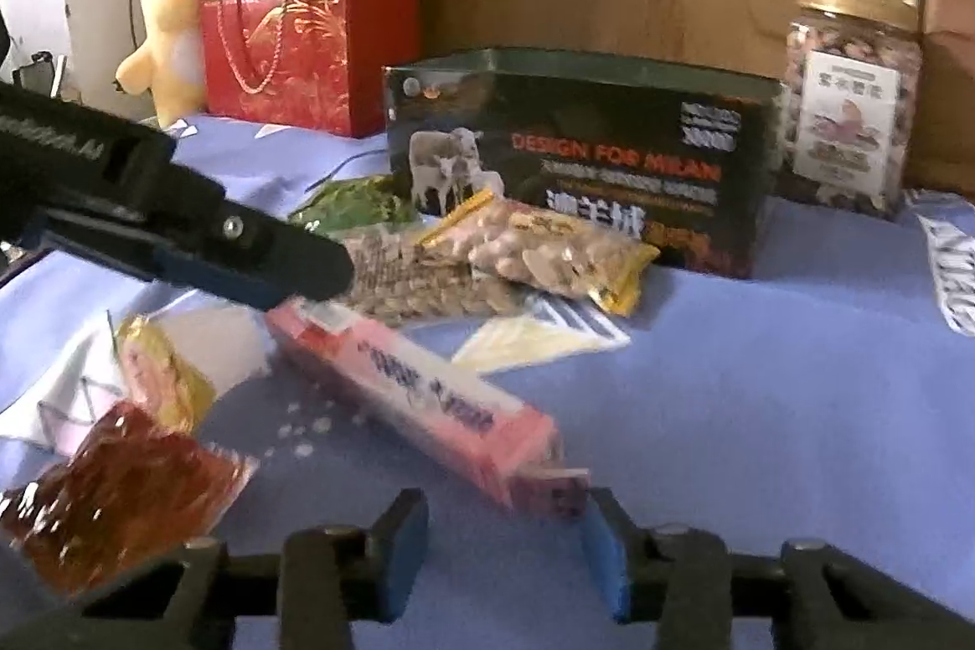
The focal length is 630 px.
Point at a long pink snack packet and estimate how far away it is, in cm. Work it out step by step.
Pixel: (435, 404)
Edge pixels: (404, 437), (452, 363)
Size in pixels = sqrt((452 - 404)^2 + (437 - 363)^2) = 88 px
Physical size ≈ 2.6 cm
Distance from the camera = focal length * physical size / size in pixels = 630 * 2.6 / 88 = 18.6 cm
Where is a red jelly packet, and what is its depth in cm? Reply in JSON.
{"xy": [117, 497], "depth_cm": 16.4}
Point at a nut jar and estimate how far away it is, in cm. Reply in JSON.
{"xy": [850, 103], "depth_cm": 33.0}
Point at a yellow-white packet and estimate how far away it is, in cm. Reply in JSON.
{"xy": [176, 363], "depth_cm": 17.9}
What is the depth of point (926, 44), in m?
0.344
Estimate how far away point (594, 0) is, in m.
0.465
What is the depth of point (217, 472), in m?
0.177
